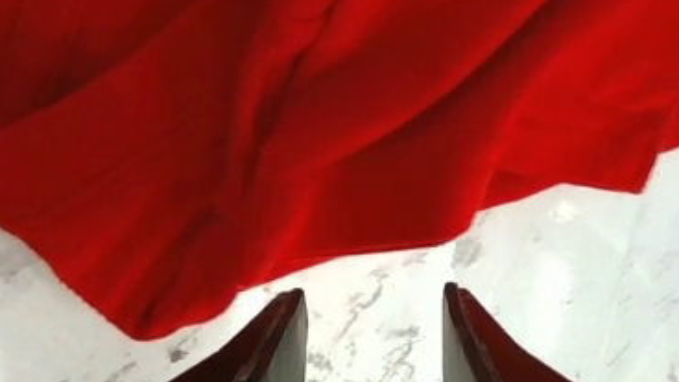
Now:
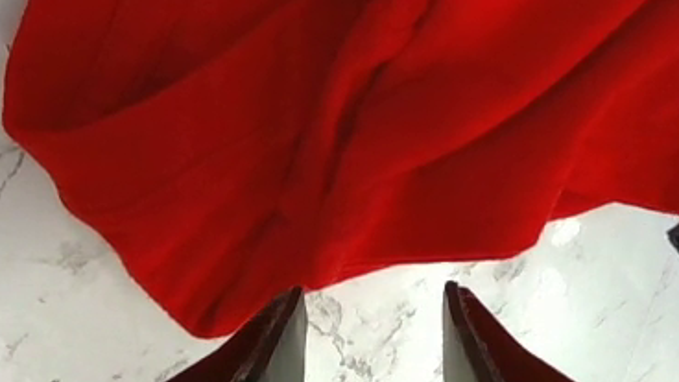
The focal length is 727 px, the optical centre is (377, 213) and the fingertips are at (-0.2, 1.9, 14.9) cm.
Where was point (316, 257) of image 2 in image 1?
[245, 254]
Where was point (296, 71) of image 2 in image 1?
[212, 67]
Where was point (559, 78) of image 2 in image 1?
[483, 61]
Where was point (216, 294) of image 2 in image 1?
[152, 296]
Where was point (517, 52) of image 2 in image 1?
[437, 37]
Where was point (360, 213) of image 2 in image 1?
[289, 208]
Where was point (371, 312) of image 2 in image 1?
[323, 306]
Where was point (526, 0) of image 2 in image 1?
out of view
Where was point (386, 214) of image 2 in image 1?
[316, 208]
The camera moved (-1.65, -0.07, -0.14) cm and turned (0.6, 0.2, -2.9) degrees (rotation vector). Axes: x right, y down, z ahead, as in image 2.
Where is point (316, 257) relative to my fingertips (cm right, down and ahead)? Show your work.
Same point in image 1: (245, 254)
Lens distortion: small
Without the rotation = (245, 254) rotated by (-0.6, -0.2, 2.9) degrees = (240, 255)
Parallax in x = 240 - 316 = -76 px
Pixels from centre = 240 - 377 = -137 px
Depth = (focal length * move right - pixels from centre * move ahead) / parallax = (727 * (-1.65) - (-137) * (-0.14)) / (-76) = (-1199.55 - 19.18) / (-76) = -1218.73 / (-76) = 16.0 cm
Right of the camera = (x - centre x) * depth / focal length = (316 - 377) * 16.0 / 727 = -1.3 cm
Down from the camera = (y - centre y) * depth / focal length = (257 - 213) * 16.0 / 727 = 1.0 cm
Offset = (right, down, depth) - fingertips = (-1.3, 1.0, 16.0) - (-0.2, 1.9, 14.9) = (-1.1, -0.9, 1.1) cm
Would closing now pinch that exact spot? maybe
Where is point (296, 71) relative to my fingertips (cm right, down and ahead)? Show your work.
Same point in image 1: (212, 67)
Lens distortion: small
Without the rotation = (212, 67) rotated by (-0.6, -0.2, 2.9) degrees = (217, 67)
Parallax in x = 217 - 296 = -79 px
Pixels from centre = 217 - 377 = -160 px
Depth = (focal length * move right - pixels from centre * move ahead) / parallax = (727 * (-1.65) - (-160) * (-0.14)) / (-79) = (-1199.55 - 22.4) / (-79) = -1221.95 / (-79) = 15.5 cm
Right of the camera = (x - centre x) * depth / focal length = (296 - 377) * 15.5 / 727 = -1.7 cm
Down from the camera = (y - centre y) * depth / focal length = (71 - 213) * 15.5 / 727 = -3.0 cm
Offset = (right, down, depth) - fingertips = (-1.7, -3.0, 15.5) - (-0.2, 1.9, 14.9) = (-1.5, -4.9, 0.6) cm
Would closing now pinch that exact spot? no
